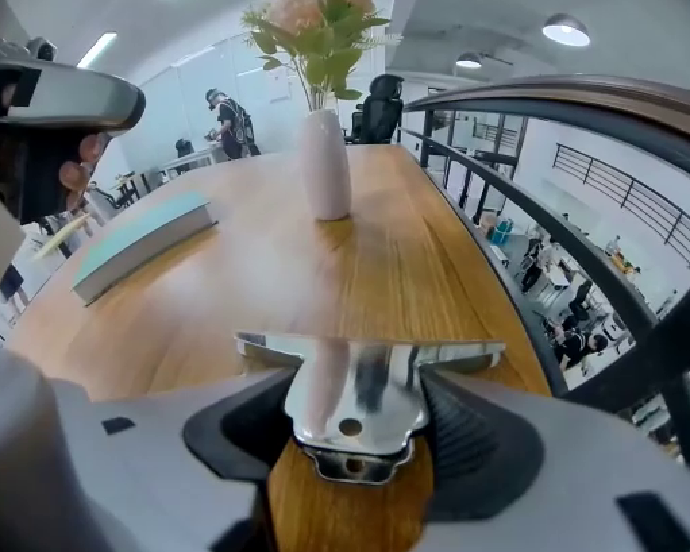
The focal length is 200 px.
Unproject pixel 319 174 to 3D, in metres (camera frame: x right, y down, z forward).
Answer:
(-0.030, -0.113, 0.212)

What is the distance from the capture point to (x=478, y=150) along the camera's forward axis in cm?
414.1

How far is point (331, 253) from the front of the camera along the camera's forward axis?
0.665 ft

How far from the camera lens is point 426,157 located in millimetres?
1069

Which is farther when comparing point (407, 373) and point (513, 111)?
point (513, 111)

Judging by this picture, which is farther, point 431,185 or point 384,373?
point 431,185

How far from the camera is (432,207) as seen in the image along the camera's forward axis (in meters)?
0.266

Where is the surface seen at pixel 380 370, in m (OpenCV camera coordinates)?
(0.016, 0.044, 0.087)

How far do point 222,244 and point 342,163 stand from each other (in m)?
0.176

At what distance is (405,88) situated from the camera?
3.783m

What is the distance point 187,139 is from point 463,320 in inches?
182.36

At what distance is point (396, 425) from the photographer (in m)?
0.067

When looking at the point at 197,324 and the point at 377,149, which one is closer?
the point at 197,324

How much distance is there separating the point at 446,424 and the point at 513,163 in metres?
6.806

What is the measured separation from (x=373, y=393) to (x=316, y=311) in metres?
0.085

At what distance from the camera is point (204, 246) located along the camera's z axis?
0.238 meters

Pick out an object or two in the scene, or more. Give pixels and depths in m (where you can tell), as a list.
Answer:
- bench [380, 269]: 0.180 m
- railing [623, 123]

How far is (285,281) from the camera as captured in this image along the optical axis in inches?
7.04
